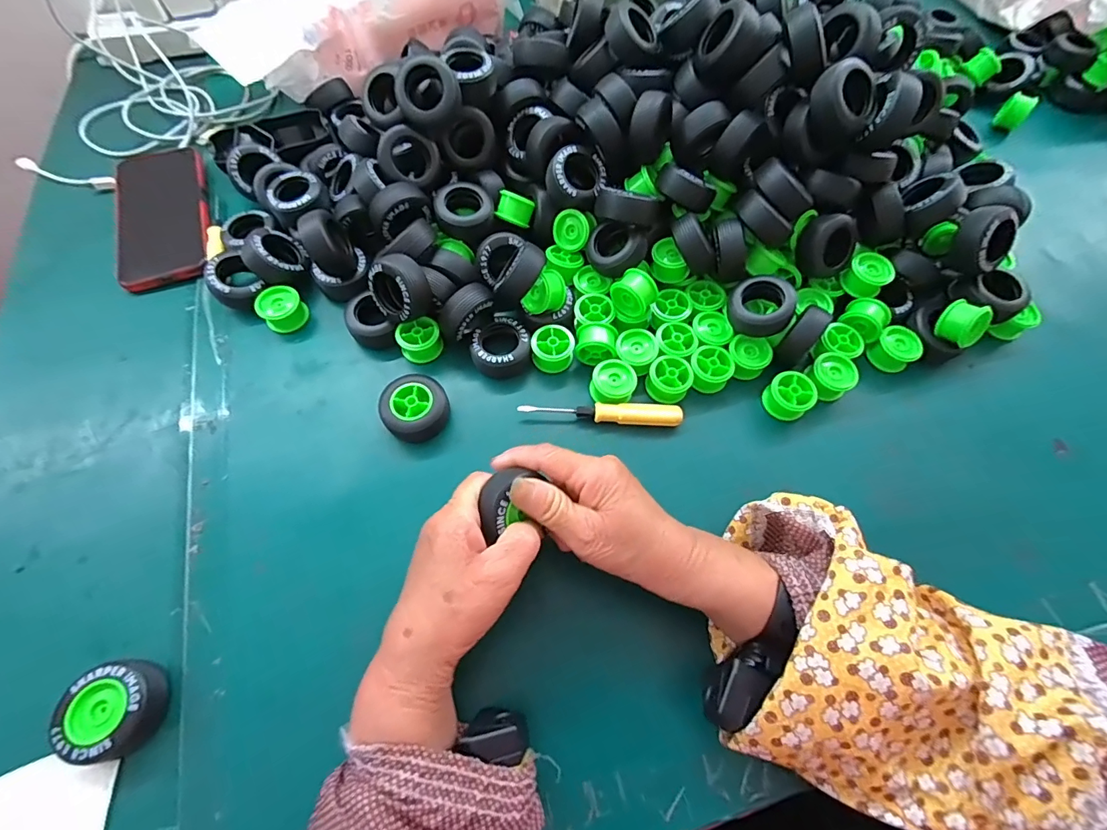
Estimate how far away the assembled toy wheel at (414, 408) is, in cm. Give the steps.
Opposite edges: (377, 408), (450, 408)
Real size across the view ~ 5.6 cm
Apparent size = 450 - 377 = 73 px
Focal length ~ 470 px
Distance = focal length * real size / apparent size = 470 * 5.6 / 73 = 36.1 cm
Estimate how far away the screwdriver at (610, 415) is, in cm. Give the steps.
Opposite edges: (517, 409), (683, 417)
Real size across the view ~ 13.0 cm
Apparent size = sqrt((683 - 517)**2 + (417 - 409)**2) = 166 px
Distance = focal length * real size / apparent size = 470 * 13.0 / 166 = 36.8 cm
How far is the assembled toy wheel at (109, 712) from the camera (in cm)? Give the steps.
Opposite edges: (52, 712), (167, 712)
Real size across the view ~ 6.5 cm
Apparent size = 167 - 52 = 115 px
Distance = focal length * real size / apparent size = 470 * 6.5 / 115 = 26.6 cm
